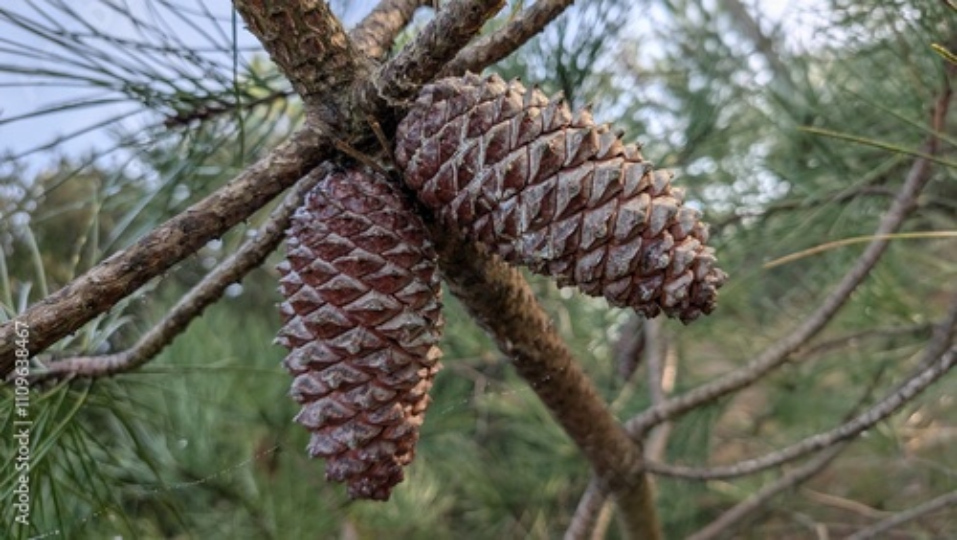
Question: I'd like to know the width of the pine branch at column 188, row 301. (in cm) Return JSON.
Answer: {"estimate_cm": 0.8}

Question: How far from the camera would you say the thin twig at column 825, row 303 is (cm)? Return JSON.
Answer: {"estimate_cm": 65.6}

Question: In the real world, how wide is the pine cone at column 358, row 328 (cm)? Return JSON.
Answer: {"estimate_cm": 4.9}

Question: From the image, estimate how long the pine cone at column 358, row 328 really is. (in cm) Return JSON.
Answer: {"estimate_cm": 10.0}

